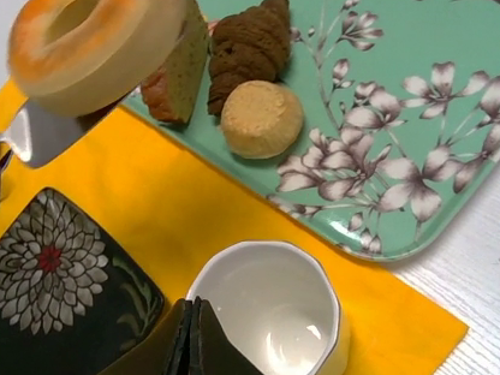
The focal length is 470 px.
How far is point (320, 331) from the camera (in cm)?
32.3
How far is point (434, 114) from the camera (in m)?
0.353
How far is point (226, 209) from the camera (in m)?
0.394
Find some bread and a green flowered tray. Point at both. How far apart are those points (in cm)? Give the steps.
Bread: pixel (171, 88), depth: about 39.4 cm
Green flowered tray: pixel (420, 83), depth: about 36.5 cm
Gap in the image plane: about 19.7 cm
Depth gap = 39.4 - 36.5 = 2.9 cm
Straight-line distance = sqrt(gap in the image plane^2 + depth gap^2) = sqrt(19.7^2 + 2.9^2) = 19.9 cm
